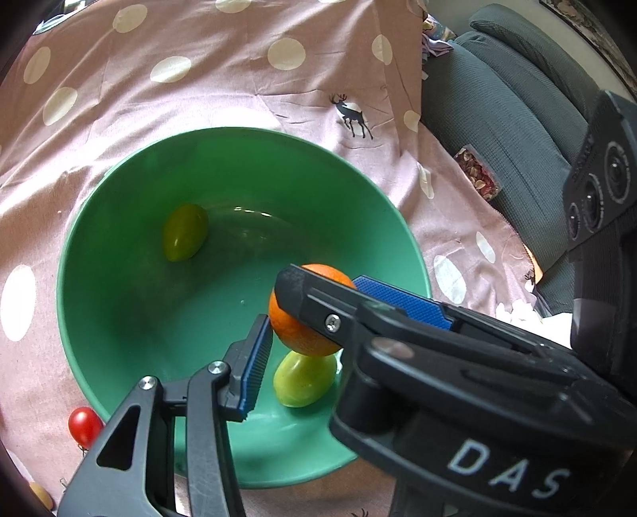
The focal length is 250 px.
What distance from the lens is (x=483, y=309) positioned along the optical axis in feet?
0.957

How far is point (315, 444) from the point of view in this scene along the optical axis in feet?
0.299

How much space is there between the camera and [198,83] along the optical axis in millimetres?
266

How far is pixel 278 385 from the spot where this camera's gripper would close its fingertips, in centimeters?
4.6

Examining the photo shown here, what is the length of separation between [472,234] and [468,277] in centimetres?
12.8

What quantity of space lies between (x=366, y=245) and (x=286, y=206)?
71mm

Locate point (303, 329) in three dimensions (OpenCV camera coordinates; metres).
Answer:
(-0.007, 0.029, 0.099)

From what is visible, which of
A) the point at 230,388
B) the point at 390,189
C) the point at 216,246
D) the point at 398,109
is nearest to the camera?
the point at 230,388

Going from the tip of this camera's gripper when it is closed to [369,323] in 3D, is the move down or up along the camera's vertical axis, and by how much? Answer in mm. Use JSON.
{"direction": "up", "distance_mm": 20}

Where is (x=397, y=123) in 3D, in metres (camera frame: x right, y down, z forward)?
(0.154, -0.272, 0.415)

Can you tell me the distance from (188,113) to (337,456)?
1.191ft

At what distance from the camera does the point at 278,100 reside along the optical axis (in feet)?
1.049

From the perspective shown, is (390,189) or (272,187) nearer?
(272,187)

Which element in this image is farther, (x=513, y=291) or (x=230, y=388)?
(x=513, y=291)

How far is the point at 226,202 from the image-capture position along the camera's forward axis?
17.9 centimetres

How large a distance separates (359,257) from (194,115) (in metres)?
0.271

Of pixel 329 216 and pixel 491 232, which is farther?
pixel 491 232

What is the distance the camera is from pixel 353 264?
19.1 centimetres

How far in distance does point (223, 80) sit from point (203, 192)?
0.272m

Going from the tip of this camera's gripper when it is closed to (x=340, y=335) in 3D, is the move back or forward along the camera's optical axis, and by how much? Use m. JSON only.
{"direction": "back", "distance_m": 0.060}

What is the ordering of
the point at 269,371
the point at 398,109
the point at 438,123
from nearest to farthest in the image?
the point at 269,371
the point at 398,109
the point at 438,123

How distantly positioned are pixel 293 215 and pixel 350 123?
25.8cm

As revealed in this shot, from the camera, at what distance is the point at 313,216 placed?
195 millimetres

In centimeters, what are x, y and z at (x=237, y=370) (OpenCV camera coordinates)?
(-2.8, 3.7, 7.3)

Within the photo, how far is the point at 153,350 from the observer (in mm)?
123

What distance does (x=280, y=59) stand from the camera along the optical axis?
12.22 inches

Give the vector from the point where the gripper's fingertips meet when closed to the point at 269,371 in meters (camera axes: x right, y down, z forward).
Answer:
(-0.034, 0.041, 0.022)
